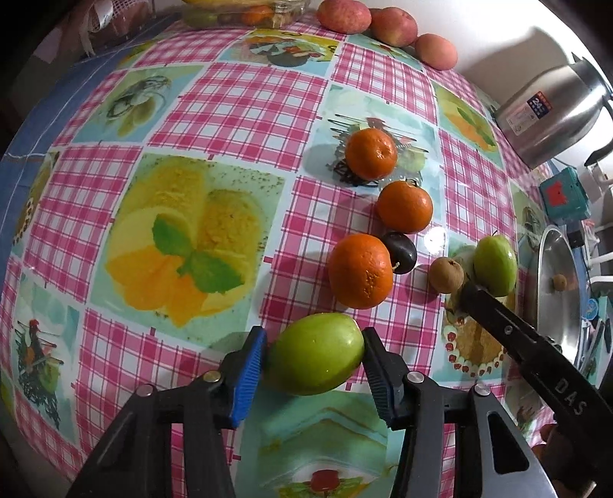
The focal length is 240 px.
Query: Tell me if the green fruit at column 316, row 352 would slide into a 7 centimeters opening without touching the sides. (Y/N)
Result: Y
Query: Between the small brown fruit at column 445, row 274 and the green fruit at column 316, row 352, what's the distance? Answer in cm. Digits only.
Result: 9.8
Query: Tell me the distance from the viewpoint to the small brown fruit at column 445, row 274. Answer in cm. Digits only.
Result: 13.3
Query: The green fruit at column 316, row 352 — depth? Answer in cm. Digits only.
Result: 9.5
